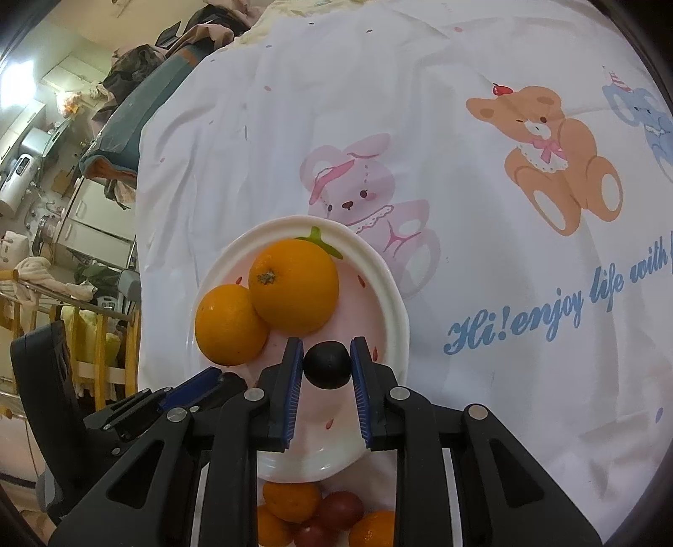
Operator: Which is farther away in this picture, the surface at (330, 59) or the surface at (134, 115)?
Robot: The farther one is the surface at (134, 115).
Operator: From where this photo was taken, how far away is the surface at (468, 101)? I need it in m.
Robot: The depth is 0.147 metres.
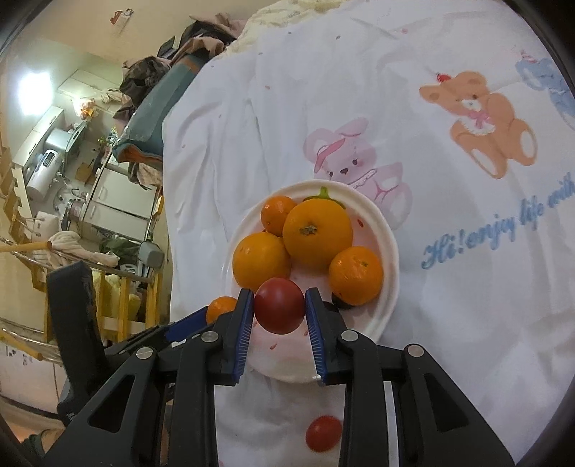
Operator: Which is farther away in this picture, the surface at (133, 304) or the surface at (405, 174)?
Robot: The farther one is the surface at (133, 304).
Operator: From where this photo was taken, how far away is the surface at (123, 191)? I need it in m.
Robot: The depth is 2.016 metres.
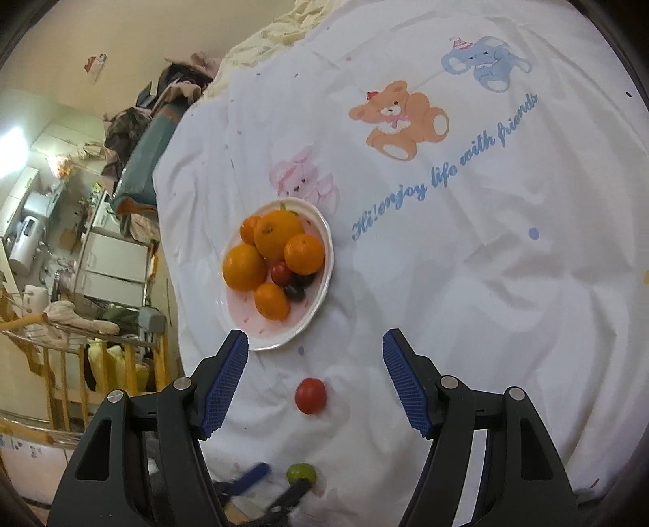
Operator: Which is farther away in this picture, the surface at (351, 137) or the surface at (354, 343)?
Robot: The farther one is the surface at (351, 137).
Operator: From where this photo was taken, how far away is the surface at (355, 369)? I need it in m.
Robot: The depth is 0.221 metres.
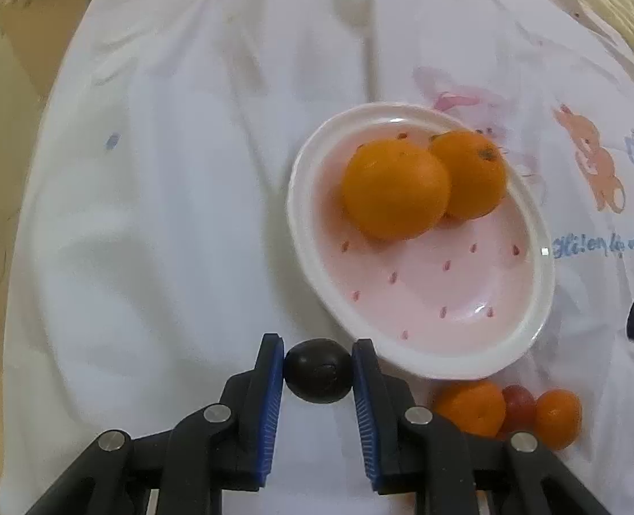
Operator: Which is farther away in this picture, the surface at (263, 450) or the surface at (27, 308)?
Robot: The farther one is the surface at (27, 308).
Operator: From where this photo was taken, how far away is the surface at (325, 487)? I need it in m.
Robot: The depth is 0.155 metres.
